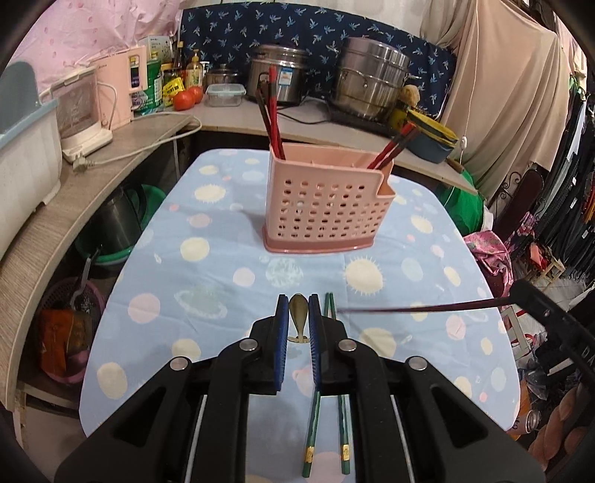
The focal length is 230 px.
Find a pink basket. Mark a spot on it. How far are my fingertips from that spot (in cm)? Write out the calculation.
Where the fingertips would meet: pixel (297, 300), depth ≈ 13.1 cm
Pink basket: pixel (327, 203), depth ≈ 29.4 cm
Ahead = object depth − fingertip depth = 29.4 − 13.1 = 16.3 cm
Right of the fingertips ≈ 3.8 cm
Down from the fingertips ≈ -8.3 cm
Straight-line distance = √(ahead² + right² + down²) = √(16.3² + 3.8² + (-8.3)²) = 18.7 cm
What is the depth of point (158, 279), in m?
0.267
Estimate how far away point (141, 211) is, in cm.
59.4
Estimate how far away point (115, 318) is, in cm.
21.2
